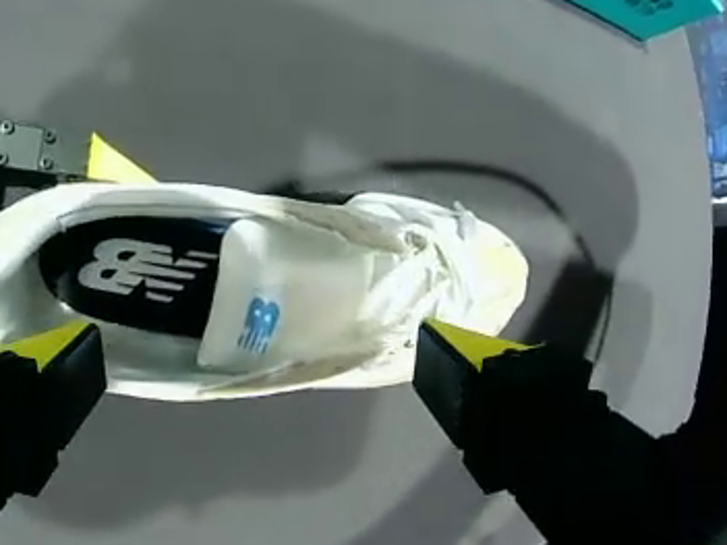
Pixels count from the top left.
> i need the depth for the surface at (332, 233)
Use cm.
roughly 16.8 cm
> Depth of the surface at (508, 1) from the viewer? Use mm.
roughly 324 mm
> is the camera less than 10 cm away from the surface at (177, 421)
nope
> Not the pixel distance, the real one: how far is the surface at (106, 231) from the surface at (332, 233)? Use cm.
roughly 9.4 cm
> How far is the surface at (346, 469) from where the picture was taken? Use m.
roughly 0.283 m
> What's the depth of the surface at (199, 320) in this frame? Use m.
roughly 0.192 m
